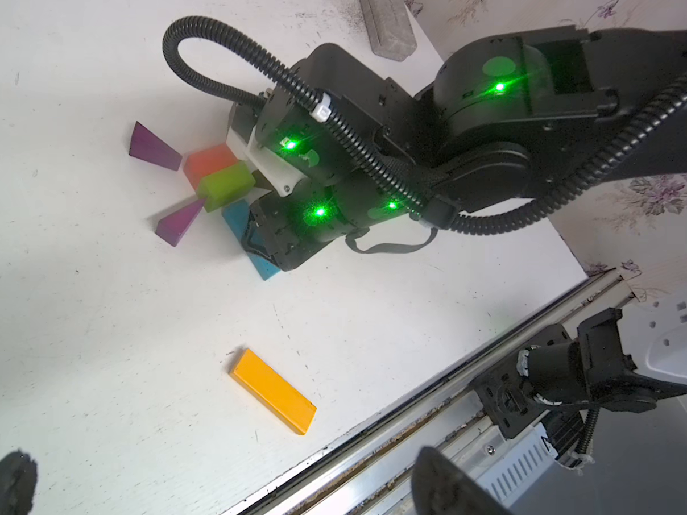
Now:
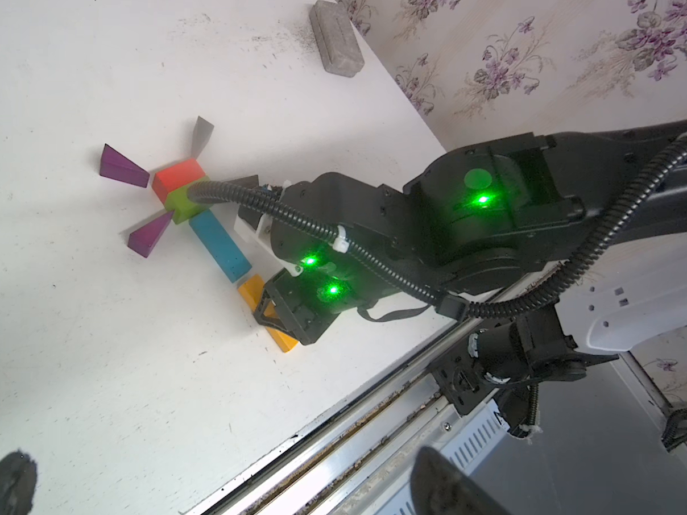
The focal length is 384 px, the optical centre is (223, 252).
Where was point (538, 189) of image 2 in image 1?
moved
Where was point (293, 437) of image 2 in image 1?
[323, 450]
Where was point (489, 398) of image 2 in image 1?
[538, 421]
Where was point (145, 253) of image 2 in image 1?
[173, 242]
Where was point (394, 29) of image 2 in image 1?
[450, 10]
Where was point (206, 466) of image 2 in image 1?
[229, 475]
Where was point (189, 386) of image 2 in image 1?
[215, 387]
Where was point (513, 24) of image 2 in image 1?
[592, 7]
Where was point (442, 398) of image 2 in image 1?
[485, 418]
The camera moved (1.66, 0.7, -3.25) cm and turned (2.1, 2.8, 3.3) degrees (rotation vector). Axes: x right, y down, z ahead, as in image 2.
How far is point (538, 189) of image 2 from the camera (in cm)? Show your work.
Same point in image 1: it moved, so can't triangulate
Estimated depth ≈ 23.0 cm
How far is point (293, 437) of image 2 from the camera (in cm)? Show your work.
Same point in image 1: (323, 450)
Lens distortion: small, but non-square pixels can throw off triangulation
Estimated depth ≈ 42.1 cm
